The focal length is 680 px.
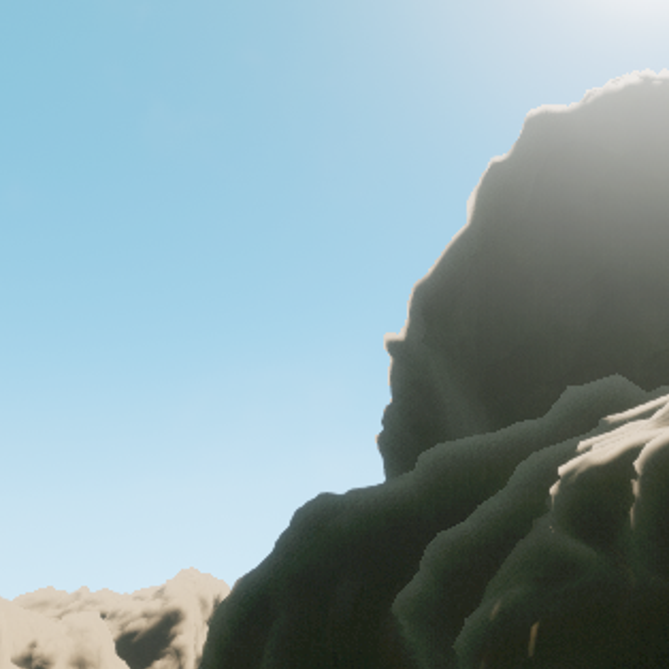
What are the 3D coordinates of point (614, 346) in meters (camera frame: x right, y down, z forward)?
(14.11, 0.12, 36.32)

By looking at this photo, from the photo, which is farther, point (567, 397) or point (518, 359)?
point (518, 359)

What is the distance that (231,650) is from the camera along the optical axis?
27.8 meters

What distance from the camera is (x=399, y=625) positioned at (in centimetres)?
2248

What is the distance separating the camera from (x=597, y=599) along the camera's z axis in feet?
36.9

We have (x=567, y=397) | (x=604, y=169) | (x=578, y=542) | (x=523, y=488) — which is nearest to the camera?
(x=578, y=542)

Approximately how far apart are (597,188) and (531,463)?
25.4 metres

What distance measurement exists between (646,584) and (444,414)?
1597 inches

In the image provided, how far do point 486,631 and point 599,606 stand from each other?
204 centimetres

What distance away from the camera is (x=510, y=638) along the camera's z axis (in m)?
11.9

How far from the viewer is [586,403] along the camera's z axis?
2400 cm

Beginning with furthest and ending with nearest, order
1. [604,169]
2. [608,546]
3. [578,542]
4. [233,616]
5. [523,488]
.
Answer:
[604,169] > [233,616] > [523,488] > [578,542] > [608,546]

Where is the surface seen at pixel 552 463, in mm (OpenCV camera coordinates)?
(4723, 2580, 16123)

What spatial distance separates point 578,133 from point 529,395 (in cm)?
1620

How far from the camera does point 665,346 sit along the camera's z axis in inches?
1411

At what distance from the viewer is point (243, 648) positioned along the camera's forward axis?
27632mm

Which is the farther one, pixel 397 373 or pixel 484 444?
pixel 397 373

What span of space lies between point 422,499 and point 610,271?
18.7 metres

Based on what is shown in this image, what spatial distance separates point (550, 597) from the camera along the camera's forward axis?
12004 millimetres

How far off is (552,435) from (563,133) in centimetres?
2381

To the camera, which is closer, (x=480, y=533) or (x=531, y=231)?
(x=480, y=533)

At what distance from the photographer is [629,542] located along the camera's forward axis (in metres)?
10.8

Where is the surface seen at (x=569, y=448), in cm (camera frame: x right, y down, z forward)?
(507, 225, 1600)
